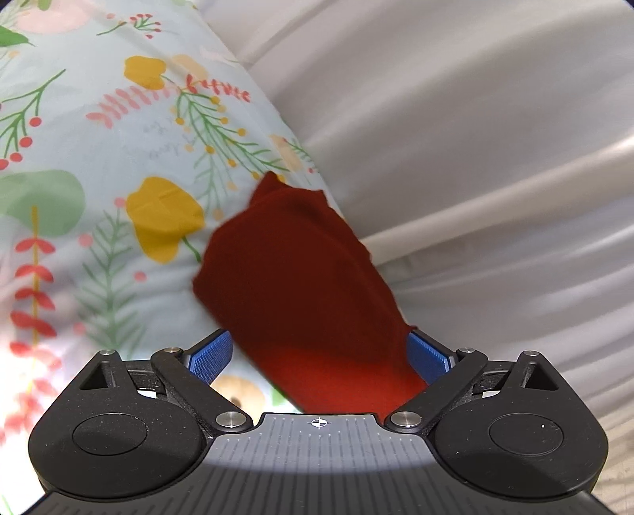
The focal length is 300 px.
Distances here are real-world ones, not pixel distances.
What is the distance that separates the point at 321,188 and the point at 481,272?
31.6 cm

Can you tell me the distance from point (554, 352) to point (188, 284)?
0.70 meters

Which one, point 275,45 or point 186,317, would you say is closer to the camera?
point 186,317

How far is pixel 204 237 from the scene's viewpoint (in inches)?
9.68

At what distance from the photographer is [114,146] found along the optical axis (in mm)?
194

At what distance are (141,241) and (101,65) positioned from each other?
0.21 metres

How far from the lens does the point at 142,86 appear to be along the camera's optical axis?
23.2 centimetres

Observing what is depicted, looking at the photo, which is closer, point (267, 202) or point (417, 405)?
point (417, 405)

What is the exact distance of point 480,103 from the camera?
33.0 centimetres

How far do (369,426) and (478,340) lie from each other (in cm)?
60.5

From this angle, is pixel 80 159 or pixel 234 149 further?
pixel 234 149

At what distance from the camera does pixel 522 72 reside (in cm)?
27.6

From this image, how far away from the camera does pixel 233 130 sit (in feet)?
1.06

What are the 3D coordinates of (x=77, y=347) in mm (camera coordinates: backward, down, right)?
(-130, 51, -144)

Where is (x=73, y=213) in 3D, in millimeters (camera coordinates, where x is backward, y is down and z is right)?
(-151, -34, -168)

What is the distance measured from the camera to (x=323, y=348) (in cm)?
28.2

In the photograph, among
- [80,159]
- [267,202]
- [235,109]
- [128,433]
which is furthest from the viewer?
[235,109]

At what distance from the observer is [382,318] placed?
370mm

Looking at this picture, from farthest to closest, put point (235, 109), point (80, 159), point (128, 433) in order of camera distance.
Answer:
1. point (235, 109)
2. point (80, 159)
3. point (128, 433)

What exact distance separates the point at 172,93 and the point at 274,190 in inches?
6.59

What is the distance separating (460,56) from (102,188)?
1.443 feet

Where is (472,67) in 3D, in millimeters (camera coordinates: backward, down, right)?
(-300, -266, 211)

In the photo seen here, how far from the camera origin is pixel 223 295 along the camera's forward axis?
22.9 centimetres
